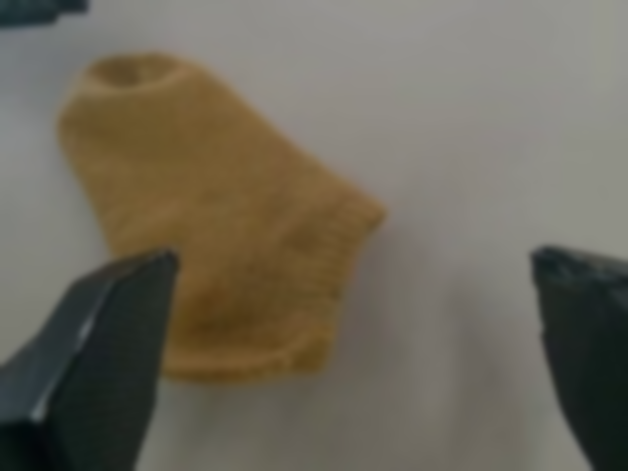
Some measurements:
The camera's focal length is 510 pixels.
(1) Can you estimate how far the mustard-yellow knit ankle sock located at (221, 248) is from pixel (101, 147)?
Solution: 6.2 cm
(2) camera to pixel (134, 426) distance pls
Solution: 7.6 cm
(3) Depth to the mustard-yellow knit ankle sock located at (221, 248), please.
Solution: 13.3 cm
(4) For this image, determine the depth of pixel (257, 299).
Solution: 12.2 cm
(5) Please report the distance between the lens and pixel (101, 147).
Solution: 16.3 cm
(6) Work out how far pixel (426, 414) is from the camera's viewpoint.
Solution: 11.7 cm
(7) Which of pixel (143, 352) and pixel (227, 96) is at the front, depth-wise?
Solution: pixel (143, 352)
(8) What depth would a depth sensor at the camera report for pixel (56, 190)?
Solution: 17.2 cm
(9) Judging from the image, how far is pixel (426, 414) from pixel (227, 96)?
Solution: 12.1 cm
